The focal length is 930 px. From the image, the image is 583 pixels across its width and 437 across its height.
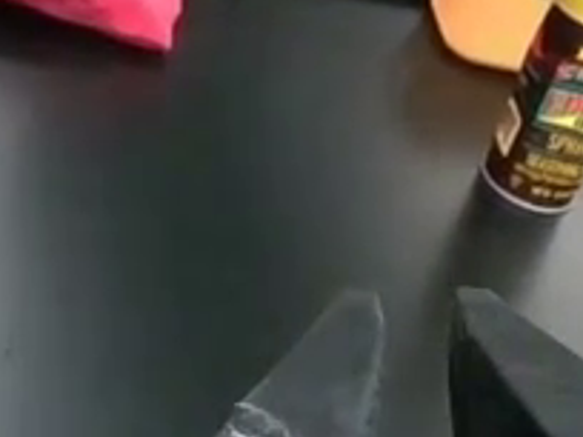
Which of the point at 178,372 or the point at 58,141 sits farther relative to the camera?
the point at 58,141

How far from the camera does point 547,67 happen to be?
41.3 cm

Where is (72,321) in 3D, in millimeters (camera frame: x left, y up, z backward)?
(73, -34, -321)

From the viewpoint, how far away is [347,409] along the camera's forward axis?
0.07m

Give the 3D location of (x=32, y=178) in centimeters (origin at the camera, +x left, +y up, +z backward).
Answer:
(10.2, 1.6, -37.4)

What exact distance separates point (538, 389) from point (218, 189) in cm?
32.5

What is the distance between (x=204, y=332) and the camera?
331 mm

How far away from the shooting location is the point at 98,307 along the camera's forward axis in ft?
1.08

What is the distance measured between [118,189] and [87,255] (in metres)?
0.04

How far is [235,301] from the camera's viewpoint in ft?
1.14

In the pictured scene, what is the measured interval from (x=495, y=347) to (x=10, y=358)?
9.52 inches

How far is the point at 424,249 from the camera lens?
0.40 m

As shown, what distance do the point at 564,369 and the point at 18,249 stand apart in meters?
0.29

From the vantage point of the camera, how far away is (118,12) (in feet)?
1.50

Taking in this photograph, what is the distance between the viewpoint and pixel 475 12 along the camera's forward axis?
0.53 meters

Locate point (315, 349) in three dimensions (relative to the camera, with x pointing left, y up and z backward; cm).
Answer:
(-0.2, -1.2, -8.8)

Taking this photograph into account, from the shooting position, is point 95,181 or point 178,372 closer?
point 178,372

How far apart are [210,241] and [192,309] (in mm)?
41

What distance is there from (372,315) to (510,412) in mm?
21

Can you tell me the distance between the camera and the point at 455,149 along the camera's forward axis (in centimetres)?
47.4
